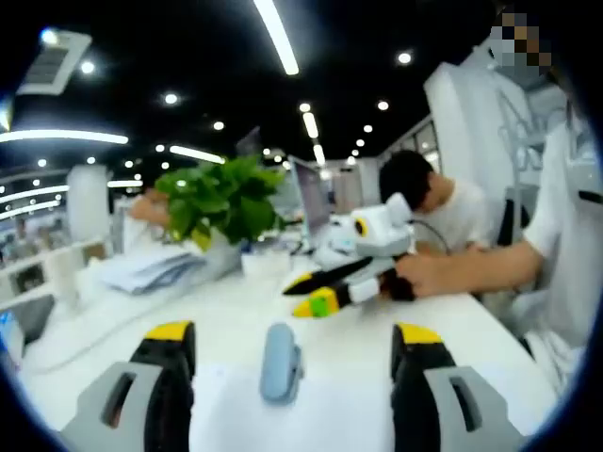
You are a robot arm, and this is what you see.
depth from camera for the surface at (x=316, y=310)
Report lengths in cm. Return JSON.
Answer:
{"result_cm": 20.0}
The surface at (x=199, y=204) further away than the surface at (x=326, y=103)? Return JSON.
Answer:
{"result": false}
From where this photo was taken, how far away is the surface at (x=463, y=154)? Report lengths in cm. Return JSON.
Answer:
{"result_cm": 173.6}
